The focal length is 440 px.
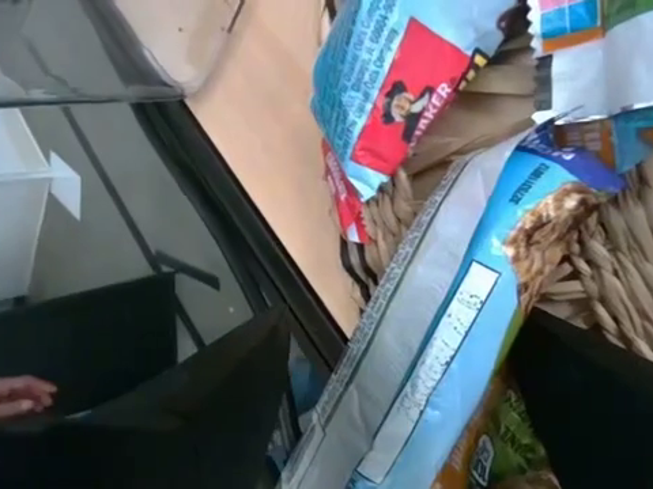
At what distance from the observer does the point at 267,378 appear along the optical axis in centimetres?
8.6

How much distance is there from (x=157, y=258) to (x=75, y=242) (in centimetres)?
84.0

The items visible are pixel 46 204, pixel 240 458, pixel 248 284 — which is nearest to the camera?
pixel 240 458

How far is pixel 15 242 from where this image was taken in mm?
2611

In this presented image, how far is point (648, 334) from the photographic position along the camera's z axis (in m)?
0.082

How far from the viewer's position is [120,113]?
21.1cm

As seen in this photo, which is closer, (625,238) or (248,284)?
(625,238)

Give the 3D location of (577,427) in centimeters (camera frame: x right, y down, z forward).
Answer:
(4.4, 3.2, 7.4)

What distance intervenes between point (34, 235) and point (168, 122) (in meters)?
2.941

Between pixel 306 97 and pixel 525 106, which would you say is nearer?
pixel 525 106

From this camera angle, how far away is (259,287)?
165 mm

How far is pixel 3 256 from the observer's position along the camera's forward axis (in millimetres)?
2642

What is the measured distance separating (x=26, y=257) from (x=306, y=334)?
10.255 ft

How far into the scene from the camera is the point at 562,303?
0.304 feet

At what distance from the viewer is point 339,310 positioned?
0.471ft

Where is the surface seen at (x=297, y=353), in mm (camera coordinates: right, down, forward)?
(-10, 38, 154)

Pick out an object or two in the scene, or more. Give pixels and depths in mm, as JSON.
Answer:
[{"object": "silvery-blue bar", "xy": [427, 360], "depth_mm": 76}]
